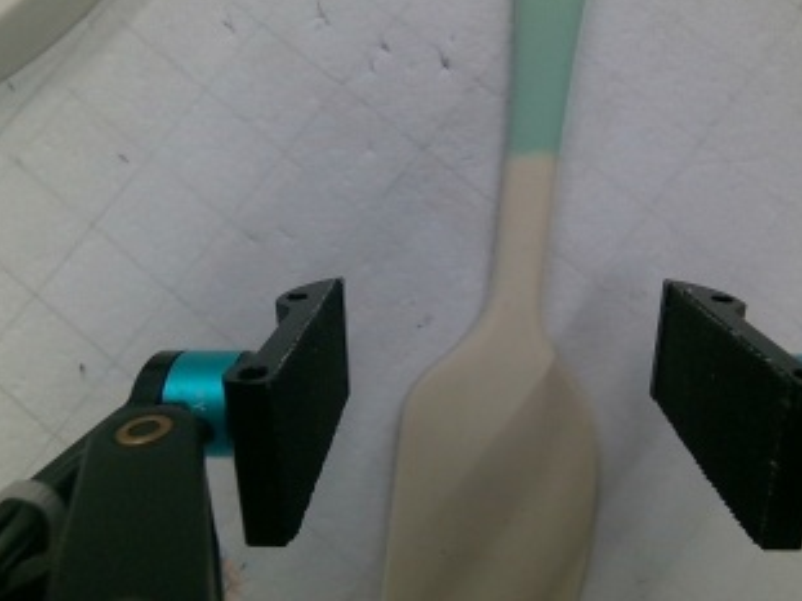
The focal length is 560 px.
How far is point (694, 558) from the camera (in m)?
0.117
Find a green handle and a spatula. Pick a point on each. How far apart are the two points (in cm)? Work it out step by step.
Green handle: at (550, 32), depth ~ 12.5 cm
Spatula: at (496, 457), depth ~ 11.7 cm
Difference in the image plane ~ 9.4 cm
Depth difference = 12.5 - 11.7 = 0.8 cm
Total distance = sqrt(difference in the image plane**2 + depth difference**2) = sqrt(9.4**2 + 0.8**2) = 9.4 cm
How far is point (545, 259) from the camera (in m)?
0.121
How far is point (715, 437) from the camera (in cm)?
8.0
